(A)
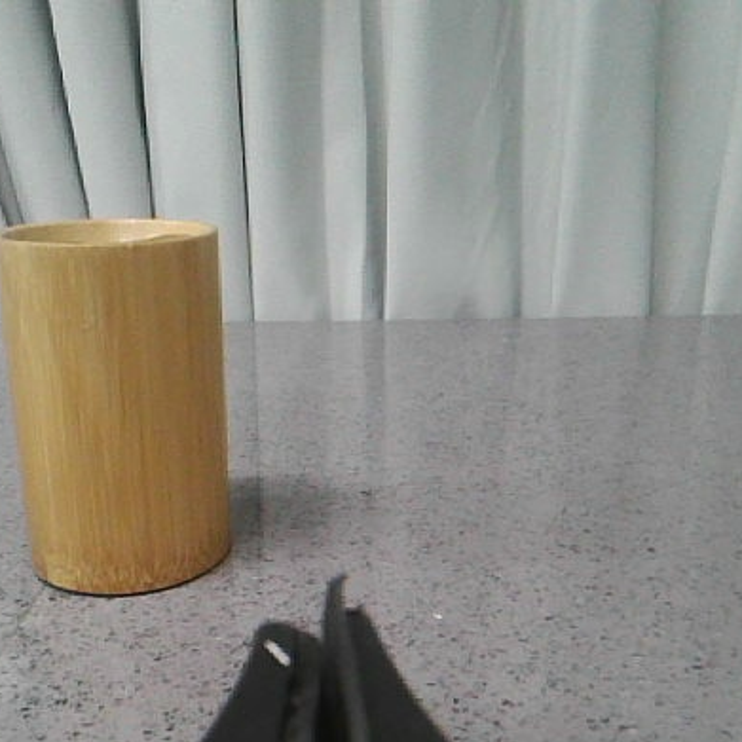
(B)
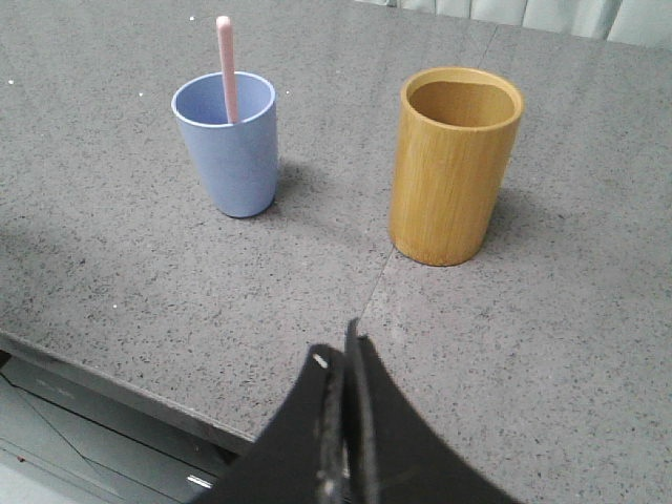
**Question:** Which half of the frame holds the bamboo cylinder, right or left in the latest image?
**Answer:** right

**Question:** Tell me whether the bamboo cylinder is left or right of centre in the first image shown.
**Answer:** left

